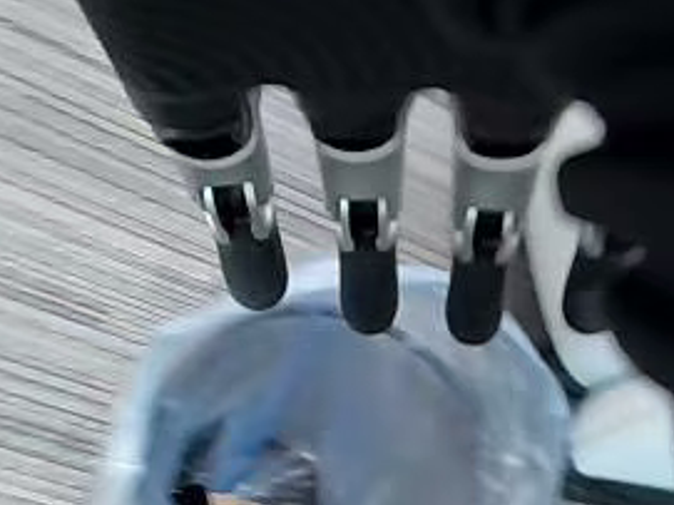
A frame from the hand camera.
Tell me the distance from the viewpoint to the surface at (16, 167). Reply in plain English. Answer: I'd estimate 66.0 cm.
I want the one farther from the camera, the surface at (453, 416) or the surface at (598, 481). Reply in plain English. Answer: The surface at (598, 481) is farther.
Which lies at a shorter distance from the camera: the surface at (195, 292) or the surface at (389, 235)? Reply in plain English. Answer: Closer: the surface at (389, 235)
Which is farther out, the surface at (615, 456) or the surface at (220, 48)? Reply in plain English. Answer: It's the surface at (615, 456).
